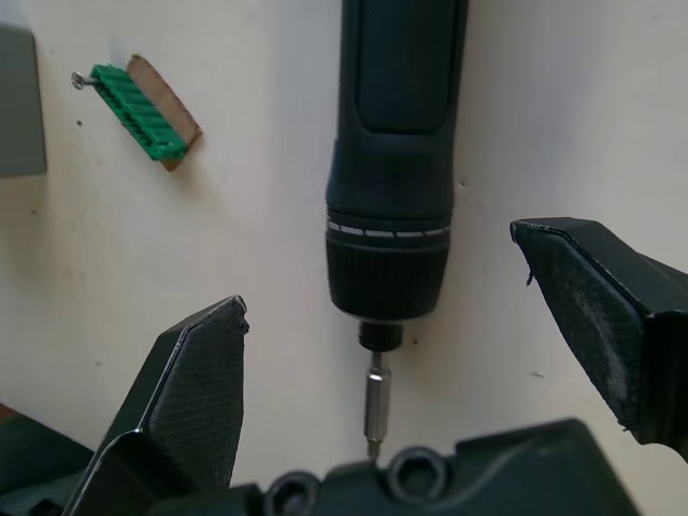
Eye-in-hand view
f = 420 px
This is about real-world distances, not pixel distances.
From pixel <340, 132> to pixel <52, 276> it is 19 centimetres.
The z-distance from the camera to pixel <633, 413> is 7 centimetres.
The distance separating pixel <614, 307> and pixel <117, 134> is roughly 19 centimetres.
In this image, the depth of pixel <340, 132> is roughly 12 centimetres.
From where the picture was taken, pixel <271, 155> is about 16 centimetres away.
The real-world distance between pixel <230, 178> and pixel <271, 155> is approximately 2 centimetres.
